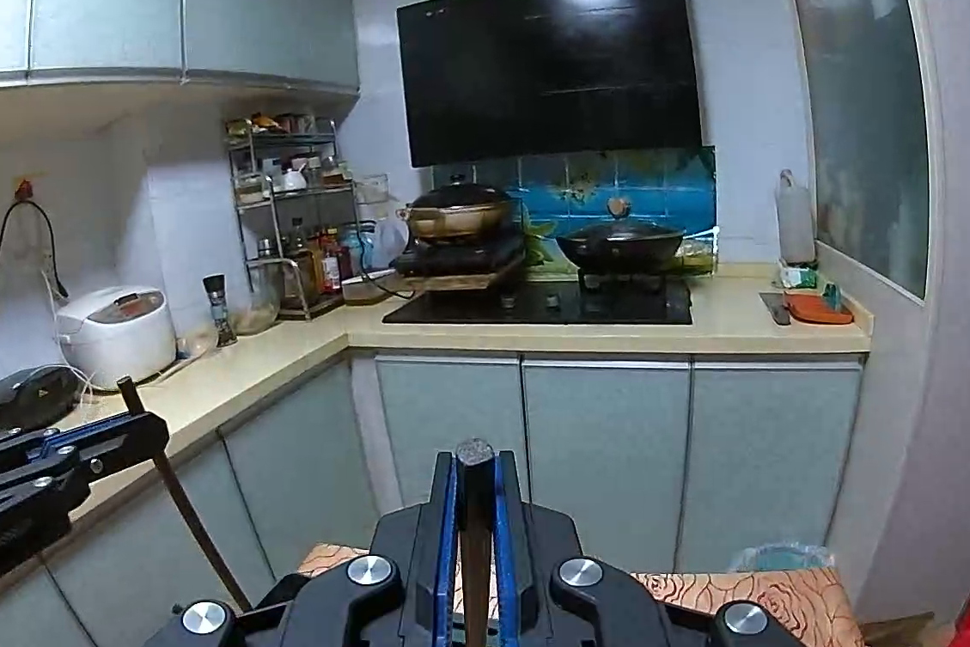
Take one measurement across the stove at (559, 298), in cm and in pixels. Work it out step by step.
Real size ≈ 73.3 cm
Edges: (415, 298), (688, 299)
Apparent size = sqrt((688 - 415)^2 + (299 - 298)^2) = 273 px
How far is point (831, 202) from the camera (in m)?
1.111
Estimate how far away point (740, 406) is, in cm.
99.7
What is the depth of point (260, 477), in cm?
99.6
